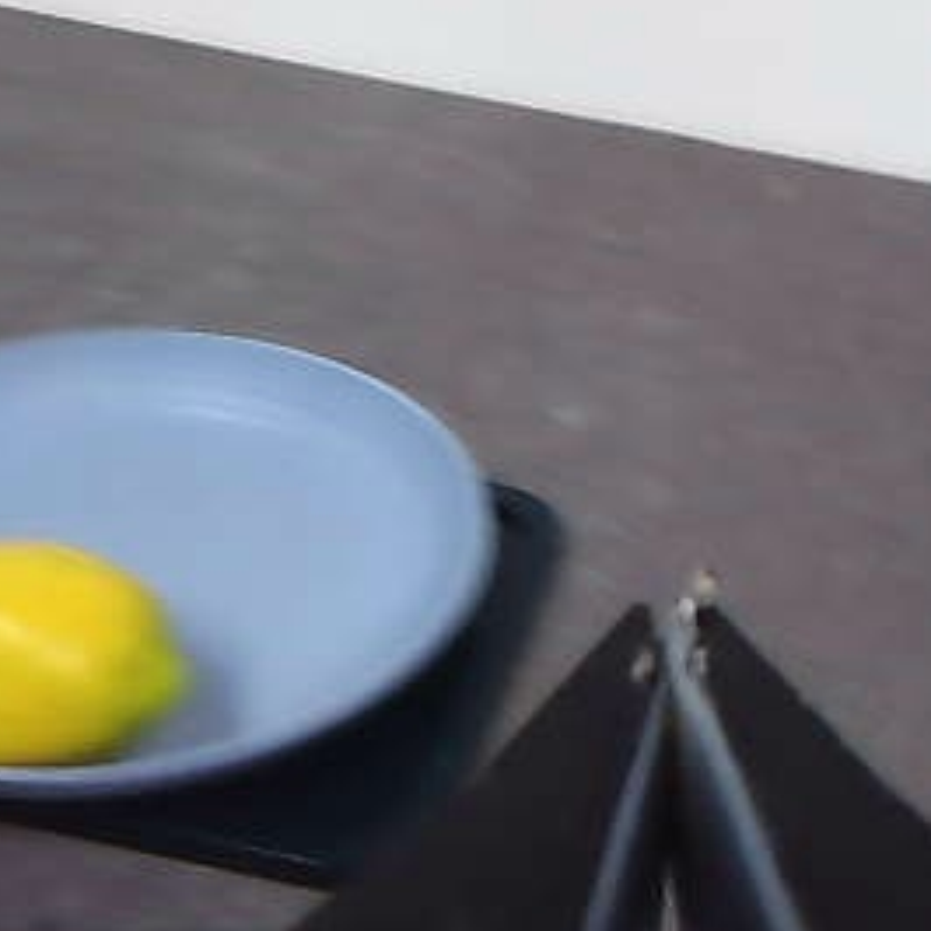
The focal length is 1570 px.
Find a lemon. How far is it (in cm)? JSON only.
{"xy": [1, 649], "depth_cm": 35.2}
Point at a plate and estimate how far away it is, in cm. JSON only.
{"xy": [278, 491], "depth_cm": 48.5}
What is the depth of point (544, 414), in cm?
56.7
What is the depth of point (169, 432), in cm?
50.0
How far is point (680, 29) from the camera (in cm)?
78.1
